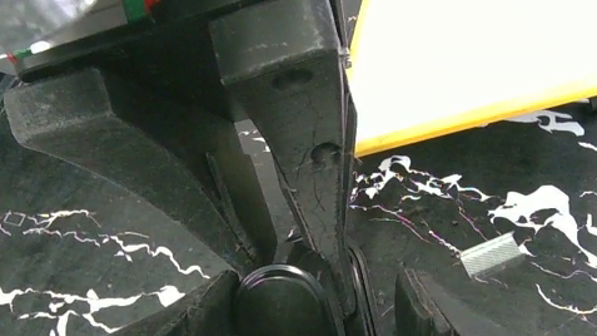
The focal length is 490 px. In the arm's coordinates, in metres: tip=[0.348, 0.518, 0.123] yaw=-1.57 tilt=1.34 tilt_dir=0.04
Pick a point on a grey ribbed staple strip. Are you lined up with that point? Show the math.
Grey ribbed staple strip: pixel (501, 250)
Where the gripper would land if it went straight down: (318, 278)
Offset right in the image ≈ 0.074 m
Offset up in the image ≈ 0.044 m
Image right, in the arm's axes = (cos(yaw), sin(yaw)) = (cos(-1.57), sin(-1.57)) = (0.001, -1.000)
Image up, in the arm's axes = (-sin(yaw), cos(yaw)) = (1.000, 0.001)
Move = offset right × image right + offset up × image up = 0.074 × (0.001, -1.000) + 0.044 × (1.000, 0.001) = (0.044, -0.074) m
Goal = tip + move = (0.348, 0.518) + (0.044, -0.074) = (0.392, 0.444) m
Distance to move = √(0.044² + (-0.074)²) = 0.086 m
Lined up (within 0.02 m)? 0.086 ≥ 0.02, so no
